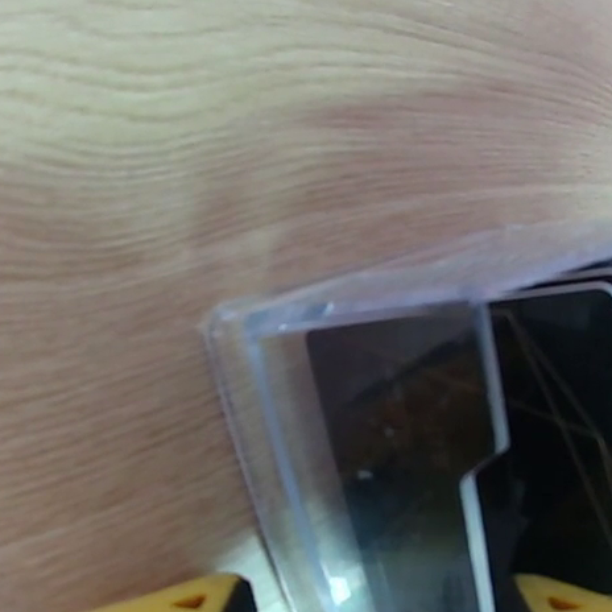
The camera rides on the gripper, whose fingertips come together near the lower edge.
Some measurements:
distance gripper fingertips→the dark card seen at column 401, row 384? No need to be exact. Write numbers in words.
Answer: Forty millimetres.
